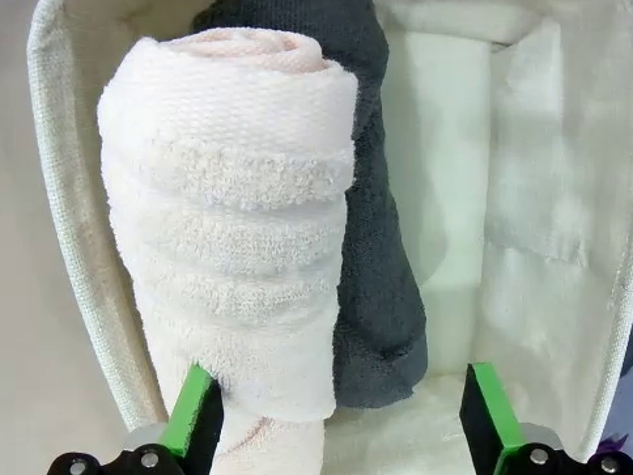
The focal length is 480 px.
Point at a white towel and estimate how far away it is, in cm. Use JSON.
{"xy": [226, 155], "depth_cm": 10.0}
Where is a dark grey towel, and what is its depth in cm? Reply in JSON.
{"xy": [381, 326], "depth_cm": 21.5}
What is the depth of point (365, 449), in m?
0.270
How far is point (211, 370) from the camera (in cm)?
12.9
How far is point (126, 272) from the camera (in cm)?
16.8
